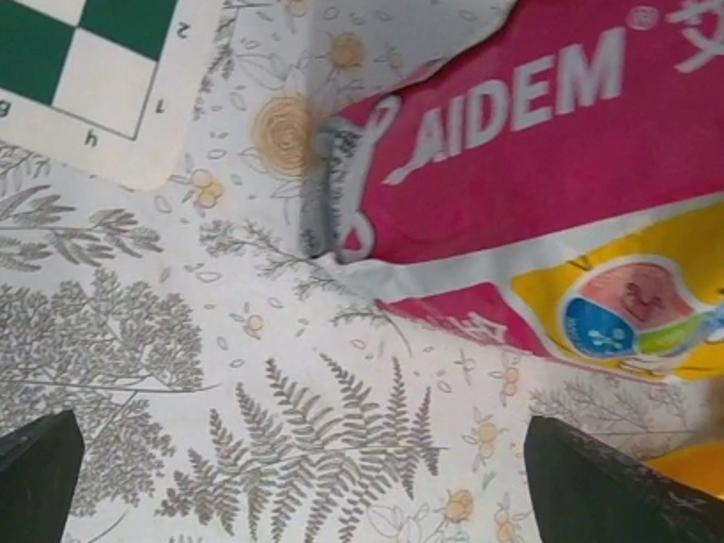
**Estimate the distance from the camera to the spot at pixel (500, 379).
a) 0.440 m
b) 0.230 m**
a

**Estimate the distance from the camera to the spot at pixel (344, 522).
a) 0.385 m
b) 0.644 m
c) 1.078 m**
a

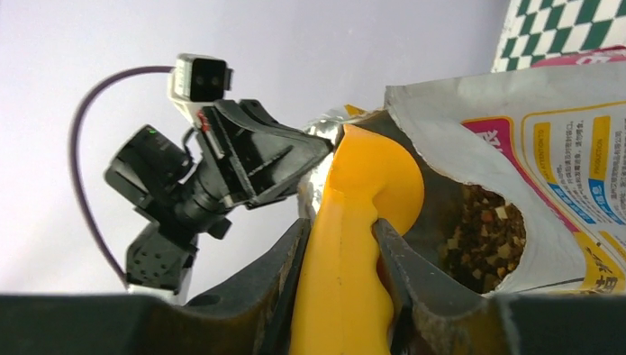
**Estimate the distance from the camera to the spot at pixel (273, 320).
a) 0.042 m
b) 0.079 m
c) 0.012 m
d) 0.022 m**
b

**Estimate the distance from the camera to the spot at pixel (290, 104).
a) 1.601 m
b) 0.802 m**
b

